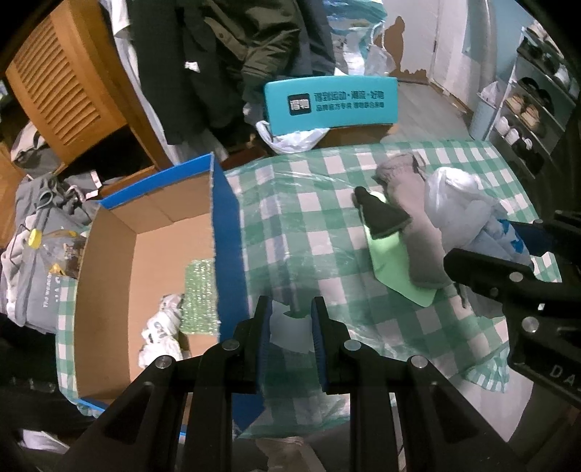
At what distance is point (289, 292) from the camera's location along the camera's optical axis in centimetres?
26.6

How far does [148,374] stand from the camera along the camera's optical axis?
0.057 metres

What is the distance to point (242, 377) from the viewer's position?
66 mm

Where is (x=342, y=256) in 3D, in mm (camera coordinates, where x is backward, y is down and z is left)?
(-291, 16, -71)

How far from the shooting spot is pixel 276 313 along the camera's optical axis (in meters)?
0.131

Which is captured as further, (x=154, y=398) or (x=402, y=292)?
(x=402, y=292)

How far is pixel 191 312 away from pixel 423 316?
305 mm

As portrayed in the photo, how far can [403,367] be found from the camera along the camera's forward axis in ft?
0.221

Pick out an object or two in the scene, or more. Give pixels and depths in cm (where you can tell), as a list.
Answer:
- black sock (379,214): 28.0 cm
- shoe rack (530,109)
- light green sheet (394,265): 28.1 cm
- thin white scrap (290,330)
- open cardboard box (225,232)
- grey knit garment (423,245): 25.7 cm

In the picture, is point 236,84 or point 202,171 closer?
point 202,171

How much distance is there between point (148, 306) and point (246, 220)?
21.0 centimetres

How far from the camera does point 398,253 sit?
11.30 inches

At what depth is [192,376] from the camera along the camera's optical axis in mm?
66

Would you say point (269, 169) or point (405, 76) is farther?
point (405, 76)

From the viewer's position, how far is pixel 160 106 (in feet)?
1.354

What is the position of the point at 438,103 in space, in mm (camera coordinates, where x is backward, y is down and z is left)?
(-1089, -1021, -1079)

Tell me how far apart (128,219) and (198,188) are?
0.158m

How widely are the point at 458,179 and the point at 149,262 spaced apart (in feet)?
1.351
